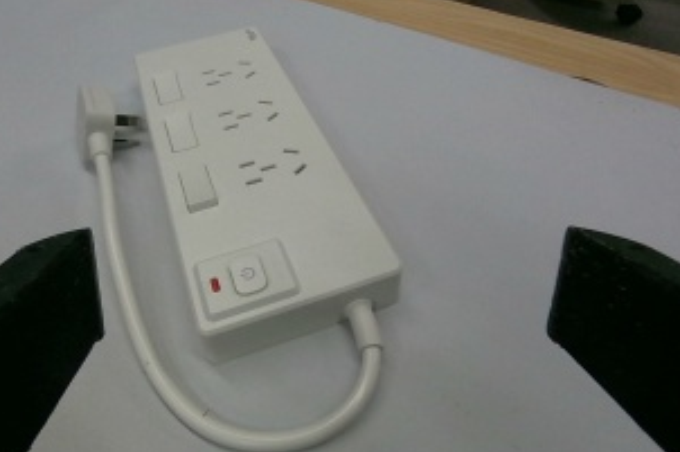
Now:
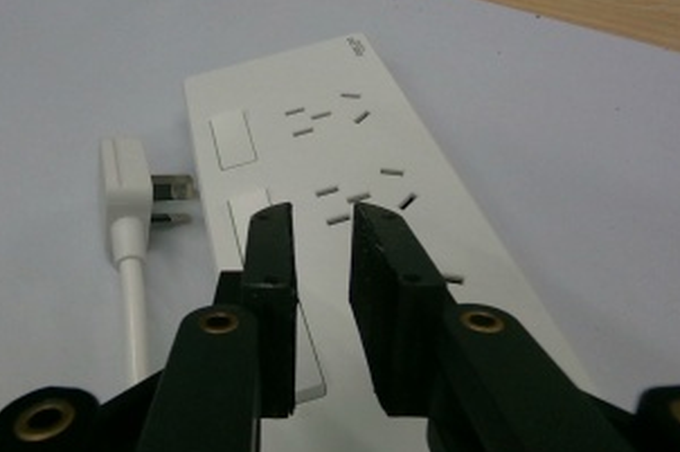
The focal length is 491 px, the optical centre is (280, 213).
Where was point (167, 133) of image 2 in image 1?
[123, 95]
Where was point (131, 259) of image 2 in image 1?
[102, 155]
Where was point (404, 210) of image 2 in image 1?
[270, 121]
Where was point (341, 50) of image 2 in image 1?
[241, 37]
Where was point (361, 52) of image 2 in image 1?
[254, 38]
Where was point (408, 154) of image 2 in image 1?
[276, 93]
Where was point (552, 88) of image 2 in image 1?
[379, 64]
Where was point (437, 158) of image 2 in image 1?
[293, 95]
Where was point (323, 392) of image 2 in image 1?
[216, 203]
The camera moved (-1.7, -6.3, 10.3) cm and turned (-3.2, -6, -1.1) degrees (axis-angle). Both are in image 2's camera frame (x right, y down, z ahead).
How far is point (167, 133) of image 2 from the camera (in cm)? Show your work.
In image 1: (123, 95)
Lens distortion: small
Corrected for the turn = (123, 95) rotated by (3.2, 6, 1.1) degrees = (179, 67)
Shift in y = 67 − 133 = -66 px
Pixels from centre = 67 − 213 = -146 px
Depth = (focal length × move down − pixels from centre × move ahead) ÷ shift = (491 × (-6.3) − (-146) × 10.3) ÷ (-66) = (-3093.3 − (-1503.8)) ÷ (-66) = -1589.5 ÷ (-66) = 24.1 cm
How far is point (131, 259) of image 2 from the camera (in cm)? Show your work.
In image 1: (102, 155)
Lens distortion: small
Corrected for the turn = (102, 155) rotated by (3.2, 6, 1.1) degrees = (158, 126)
Shift in y = 126 − 259 = -133 px
Pixels from centre = 126 − 213 = -87 px
Depth = (focal length × move down − pixels from centre × move ahead) ÷ shift = (491 × (-6.3) − (-87) × 10.3) ÷ (-133) = (-3093.3 − (-896.1)) ÷ (-133) = -2197.2 ÷ (-133) = 16.5 cm
